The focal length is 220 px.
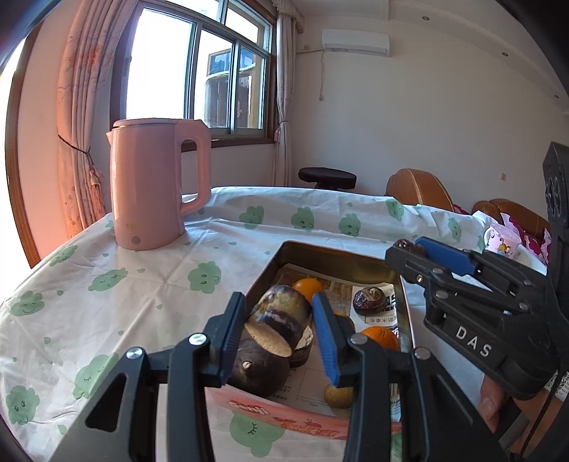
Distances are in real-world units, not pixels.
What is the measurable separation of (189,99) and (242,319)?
1510mm

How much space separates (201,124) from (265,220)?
0.210 metres

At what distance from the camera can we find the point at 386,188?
6.678 feet

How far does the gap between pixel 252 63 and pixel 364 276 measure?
2369mm

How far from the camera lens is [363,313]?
0.217 meters

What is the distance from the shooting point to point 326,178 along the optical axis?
1963 mm

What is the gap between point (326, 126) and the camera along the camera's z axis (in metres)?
2.205

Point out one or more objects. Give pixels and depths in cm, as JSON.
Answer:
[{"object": "pink electric kettle", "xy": [156, 185], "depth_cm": 29.6}, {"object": "metal tin box", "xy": [330, 256], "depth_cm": 26.7}]

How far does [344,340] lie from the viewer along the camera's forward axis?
7.6 centimetres

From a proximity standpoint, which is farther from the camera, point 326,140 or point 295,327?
point 326,140

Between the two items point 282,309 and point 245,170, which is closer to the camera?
point 282,309

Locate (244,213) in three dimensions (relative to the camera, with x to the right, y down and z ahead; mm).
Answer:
(-64, -57, 408)

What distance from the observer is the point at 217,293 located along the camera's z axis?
0.243 metres

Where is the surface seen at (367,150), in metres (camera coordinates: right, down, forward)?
(1.005, -1.048, 2.154)

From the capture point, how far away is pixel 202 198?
1.178 ft

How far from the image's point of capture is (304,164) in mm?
2467

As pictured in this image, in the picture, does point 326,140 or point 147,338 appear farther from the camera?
point 326,140

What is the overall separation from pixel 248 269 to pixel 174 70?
4.714ft
